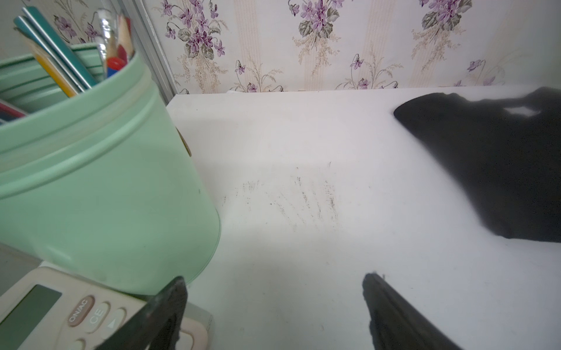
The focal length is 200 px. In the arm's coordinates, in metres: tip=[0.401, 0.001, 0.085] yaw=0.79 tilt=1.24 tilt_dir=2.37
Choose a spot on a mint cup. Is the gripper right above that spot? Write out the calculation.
Mint cup: pixel (106, 181)
Spot straight below the gripper: (281, 318)
Offset right in the image: about -0.081 m
Offset up in the image: about 0.034 m
Image right, in the arm's axes = (cos(yaw), sin(yaw)) = (cos(0.79), sin(0.79)) = (0.704, 0.710)
Image up, in the arm's axes = (-sin(yaw), cos(yaw)) = (-0.710, 0.704)
Move = offset right * image right + offset up * image up = -0.081 * (0.704, 0.710) + 0.034 * (-0.710, 0.704) = (-0.081, -0.034) m
Goal = tip + move = (0.401, 0.001) + (-0.081, -0.034) = (0.320, -0.033) m
Length of the move = sqrt((-0.081)^2 + (-0.034)^2) = 0.088 m
Lined up (within 0.02 m)? 0.088 >= 0.02, so no
